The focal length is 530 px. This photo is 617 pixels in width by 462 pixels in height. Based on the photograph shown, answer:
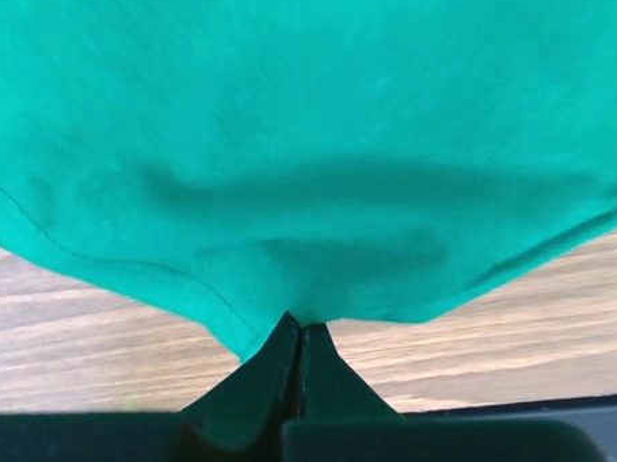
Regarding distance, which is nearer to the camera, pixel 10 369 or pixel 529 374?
pixel 529 374

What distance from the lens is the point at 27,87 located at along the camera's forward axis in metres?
0.133

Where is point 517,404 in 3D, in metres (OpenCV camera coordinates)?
(0.083, 0.069, 0.204)

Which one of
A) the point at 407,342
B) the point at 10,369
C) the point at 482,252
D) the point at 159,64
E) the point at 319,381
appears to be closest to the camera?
the point at 319,381

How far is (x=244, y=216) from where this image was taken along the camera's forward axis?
5.87 inches

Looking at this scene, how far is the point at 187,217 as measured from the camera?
0.151 meters

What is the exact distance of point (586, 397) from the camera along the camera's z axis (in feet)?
0.645

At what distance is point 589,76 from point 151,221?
0.117 m

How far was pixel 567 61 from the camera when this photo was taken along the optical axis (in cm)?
11.2

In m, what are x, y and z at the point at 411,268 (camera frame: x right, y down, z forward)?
(0.030, 0.011, 0.152)

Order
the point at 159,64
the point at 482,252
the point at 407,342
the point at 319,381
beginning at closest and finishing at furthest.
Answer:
the point at 319,381
the point at 159,64
the point at 482,252
the point at 407,342

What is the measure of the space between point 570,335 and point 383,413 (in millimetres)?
121

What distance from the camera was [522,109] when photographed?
12.0 centimetres

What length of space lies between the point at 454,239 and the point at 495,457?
11.6 cm

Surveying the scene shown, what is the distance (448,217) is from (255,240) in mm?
55

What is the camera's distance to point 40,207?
0.516 feet

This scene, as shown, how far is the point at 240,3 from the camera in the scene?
0.113 meters

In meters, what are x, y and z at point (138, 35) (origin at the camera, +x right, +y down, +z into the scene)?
(-0.037, -0.043, 0.120)

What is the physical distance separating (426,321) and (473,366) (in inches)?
1.32

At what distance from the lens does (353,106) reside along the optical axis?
12.5cm

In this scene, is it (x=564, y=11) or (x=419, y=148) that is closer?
(x=564, y=11)

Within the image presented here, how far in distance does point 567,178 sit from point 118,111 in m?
0.112

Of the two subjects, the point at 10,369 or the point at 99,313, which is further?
the point at 10,369
